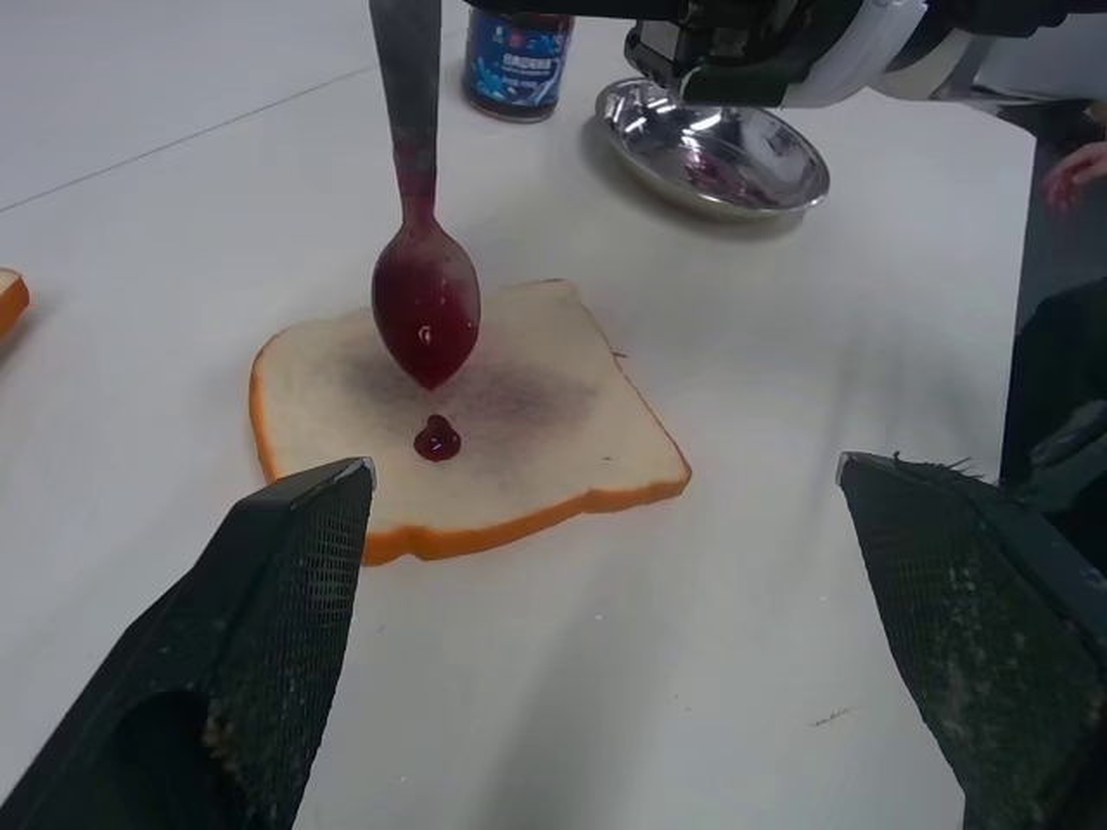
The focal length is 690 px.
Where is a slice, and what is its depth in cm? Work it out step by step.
Position in the image: (563, 440)
Opposite edges: (262, 469), (625, 378)
Span in pixels = √((625 - 262)² + (469 - 378)²) = 374 px
Physical span ≈ 13.1 cm
Depth = focal length × physical span / span in pixels = 690 × 13.1 / 374 = 24.2 cm
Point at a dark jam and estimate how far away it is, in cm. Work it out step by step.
Position in the image: (440, 441)
Opposite edges: (422, 456), (451, 427)
Span in pixels = √((451 - 422)² + (456 - 427)²) = 41 px
Physical span ≈ 1.4 cm
Depth = focal length × physical span / span in pixels = 690 × 1.4 / 41 = 23.6 cm
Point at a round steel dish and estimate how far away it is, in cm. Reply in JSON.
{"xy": [729, 163], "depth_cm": 42.0}
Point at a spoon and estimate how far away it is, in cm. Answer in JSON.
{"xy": [424, 275], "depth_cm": 17.1}
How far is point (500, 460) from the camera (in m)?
0.22
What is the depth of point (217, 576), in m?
0.07
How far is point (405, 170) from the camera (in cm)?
14.8
